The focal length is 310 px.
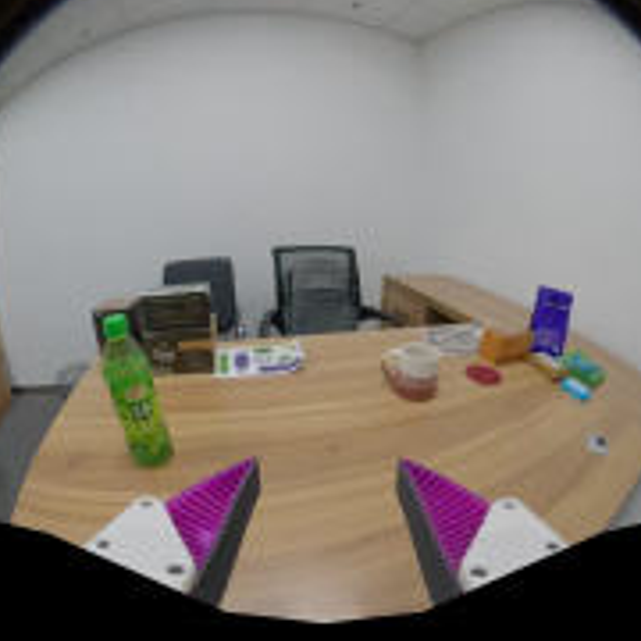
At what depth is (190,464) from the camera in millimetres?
359

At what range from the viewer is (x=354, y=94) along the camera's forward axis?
1.563 metres

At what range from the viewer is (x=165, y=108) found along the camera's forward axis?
4.238ft

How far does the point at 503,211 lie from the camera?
1269mm

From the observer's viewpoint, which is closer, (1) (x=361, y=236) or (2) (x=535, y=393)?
(2) (x=535, y=393)

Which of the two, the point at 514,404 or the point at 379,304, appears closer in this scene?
the point at 514,404

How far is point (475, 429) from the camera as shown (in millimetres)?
437

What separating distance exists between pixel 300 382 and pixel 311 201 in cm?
141.9

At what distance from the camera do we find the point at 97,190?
133.0 cm

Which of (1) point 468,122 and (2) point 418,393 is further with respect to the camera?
(1) point 468,122

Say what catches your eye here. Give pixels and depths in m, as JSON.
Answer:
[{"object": "pale cup-like container", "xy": [411, 368], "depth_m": 0.506}, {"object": "brown basket-like box", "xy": [176, 318], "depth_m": 0.544}, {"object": "dark blue box", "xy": [553, 315], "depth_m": 0.657}]

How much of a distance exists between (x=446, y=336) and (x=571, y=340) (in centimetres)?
54.6

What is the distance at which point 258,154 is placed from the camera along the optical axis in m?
1.561

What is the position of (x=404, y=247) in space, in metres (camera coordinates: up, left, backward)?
(0.494, -0.556, -1.995)

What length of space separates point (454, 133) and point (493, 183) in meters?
0.474

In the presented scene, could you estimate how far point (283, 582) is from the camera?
0.213m

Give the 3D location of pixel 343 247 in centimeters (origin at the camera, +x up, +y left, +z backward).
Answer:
(37.4, -11.7, -155.9)

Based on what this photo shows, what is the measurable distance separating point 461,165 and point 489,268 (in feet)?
2.094
